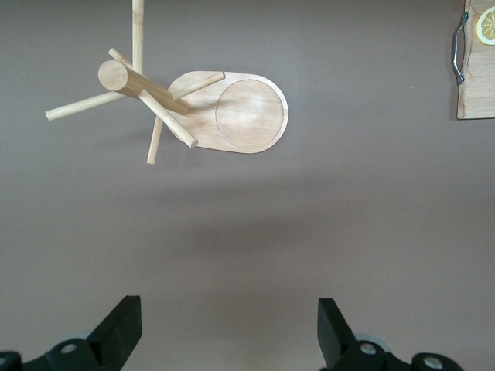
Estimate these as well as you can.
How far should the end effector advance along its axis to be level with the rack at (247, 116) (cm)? Roughly 37.8 centimeters
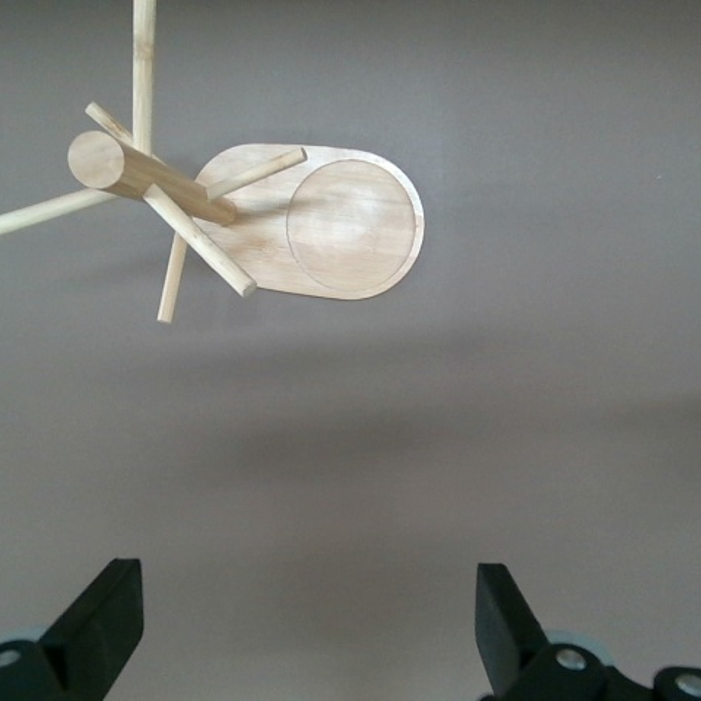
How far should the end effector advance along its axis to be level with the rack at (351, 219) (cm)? Roughly 37.6 centimeters
